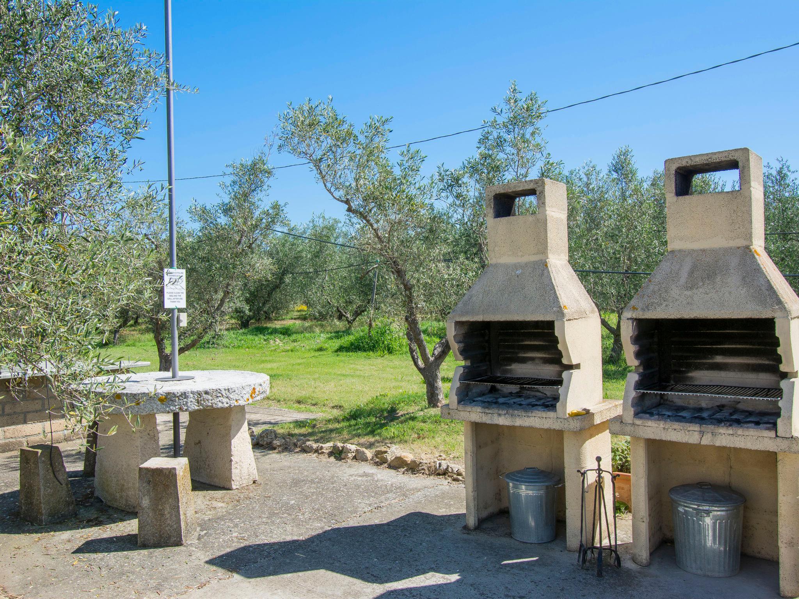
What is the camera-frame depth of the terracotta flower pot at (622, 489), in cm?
660.2
